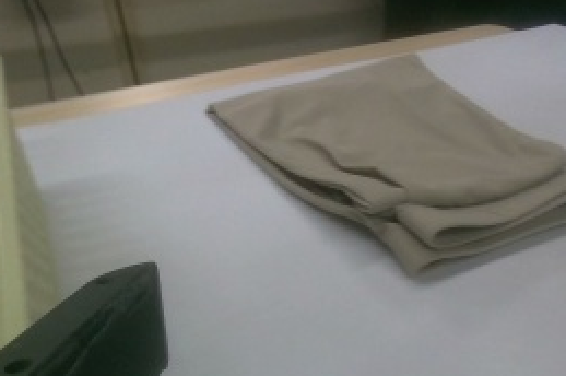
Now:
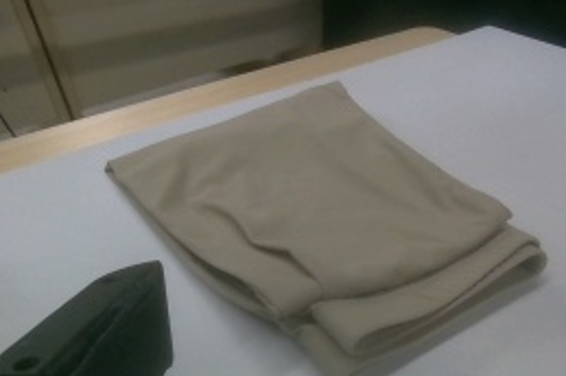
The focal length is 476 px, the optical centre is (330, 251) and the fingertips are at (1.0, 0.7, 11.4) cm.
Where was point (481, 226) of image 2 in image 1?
[545, 164]
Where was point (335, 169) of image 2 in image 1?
[412, 120]
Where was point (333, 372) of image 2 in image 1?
[411, 263]
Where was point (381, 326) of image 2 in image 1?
[457, 225]
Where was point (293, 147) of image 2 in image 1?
[374, 101]
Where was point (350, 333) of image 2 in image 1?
[430, 227]
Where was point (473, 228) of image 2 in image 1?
[537, 166]
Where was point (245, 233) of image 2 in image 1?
[334, 159]
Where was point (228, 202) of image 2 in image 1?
[318, 137]
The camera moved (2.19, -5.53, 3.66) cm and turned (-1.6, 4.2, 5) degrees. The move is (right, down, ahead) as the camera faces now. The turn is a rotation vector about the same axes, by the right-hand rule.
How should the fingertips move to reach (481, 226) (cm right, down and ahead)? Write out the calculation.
Same point in image 1: (545, 164)
Lens distortion: small
Corrected for the turn = (545, 164) rotated by (1.6, -4.2, -5) degrees = (497, 136)
Disparity in y = 136 - 226 = -90 px
Pixels from centre = 136 - 251 = -115 px
Depth = (focal length * move down - pixels from centre * move ahead) / disparity = (476 * (-5.53) - (-115) * 3.66) / (-90) = (-2632.28 - (-420.9)) / (-90) = -2211.38 / (-90) = 24.6 cm
Right of the camera = (x - centre x) * depth / focal length = (481 - 330) * 24.6 / 476 = 7.8 cm
Down from the camera = (y - centre y) * depth / focal length = (226 - 251) * 24.6 / 476 = -1.3 cm
Offset = (right, down, depth) - fingertips = (7.8, -1.3, 24.6) - (1.0, 0.7, 11.4) = (6.8, -2.0, 13.2) cm
Would closing now pinch that exact spot? no
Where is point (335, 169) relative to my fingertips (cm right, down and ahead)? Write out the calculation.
Same point in image 1: (412, 120)
Lens distortion: small
Corrected for the turn = (412, 120) rotated by (1.6, -4.2, -5) degrees = (365, 102)
Disparity in y = 102 - 169 = -67 px
Pixels from centre = 102 - 251 = -149 px
Depth = (focal length * move down - pixels from centre * move ahead) / disparity = (476 * (-5.53) - (-149) * 3.66) / (-67) = (-2632.28 - (-545.34)) / (-67) = -2086.94 / (-67) = 31.1 cm
Right of the camera = (x - centre x) * depth / focal length = (335 - 330) * 31.1 / 476 = 0.3 cm
Down from the camera = (y - centre y) * depth / focal length = (169 - 251) * 31.1 / 476 = -5.4 cm
Offset = (right, down, depth) - fingertips = (0.3, -5.4, 31.1) - (1.0, 0.7, 11.4) = (-0.7, -6.1, 19.7) cm
Would closing now pinch that exact spot? no
